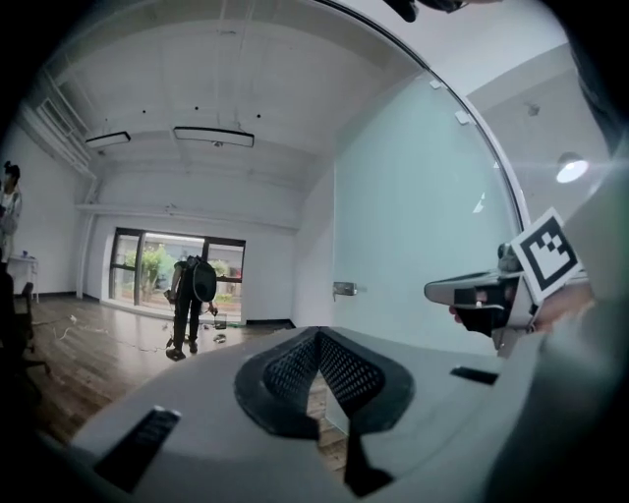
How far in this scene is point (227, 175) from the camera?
9.036 feet

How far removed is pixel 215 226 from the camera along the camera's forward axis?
2.823 meters

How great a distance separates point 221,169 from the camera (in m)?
2.661

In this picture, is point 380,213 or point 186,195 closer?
point 380,213

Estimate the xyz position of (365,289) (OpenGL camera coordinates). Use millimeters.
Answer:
(265, -201, -765)

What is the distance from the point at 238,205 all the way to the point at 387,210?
120.13 inches

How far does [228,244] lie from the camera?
115.59 inches

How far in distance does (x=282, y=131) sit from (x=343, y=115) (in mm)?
1016

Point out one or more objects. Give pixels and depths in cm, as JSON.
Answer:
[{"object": "door", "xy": [413, 217], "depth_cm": 58.1}]

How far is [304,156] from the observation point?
2.610m

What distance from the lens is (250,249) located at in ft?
9.960

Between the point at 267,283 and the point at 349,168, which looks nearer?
the point at 349,168

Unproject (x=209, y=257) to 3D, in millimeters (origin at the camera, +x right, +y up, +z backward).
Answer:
(-2333, -127, -2855)

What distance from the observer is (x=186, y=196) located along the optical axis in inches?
95.45

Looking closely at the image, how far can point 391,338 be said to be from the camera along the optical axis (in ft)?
1.928

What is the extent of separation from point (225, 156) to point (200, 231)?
1656 mm

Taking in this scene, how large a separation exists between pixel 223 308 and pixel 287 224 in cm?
234.7

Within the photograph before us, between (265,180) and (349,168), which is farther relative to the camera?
(265,180)
